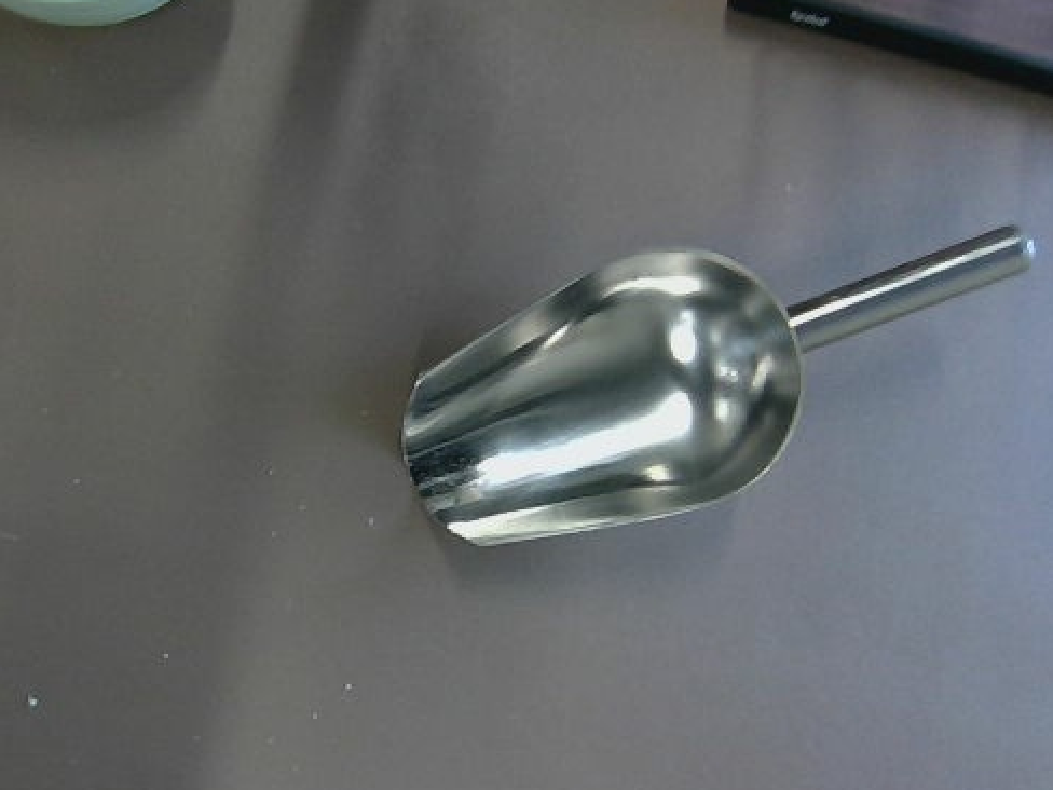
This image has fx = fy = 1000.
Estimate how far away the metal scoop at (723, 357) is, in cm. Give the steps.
Real size ≈ 24.1 cm
Opposite edges: (414, 481), (1023, 238)
Apparent size = sqrt((1023 - 414)^2 + (481 - 238)^2) = 656 px
Distance = focal length * real size / apparent size = 1000 * 24.1 / 656 = 36.7 cm
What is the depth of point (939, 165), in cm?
42.7
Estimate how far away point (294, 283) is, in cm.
40.1
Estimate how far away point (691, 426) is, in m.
0.38
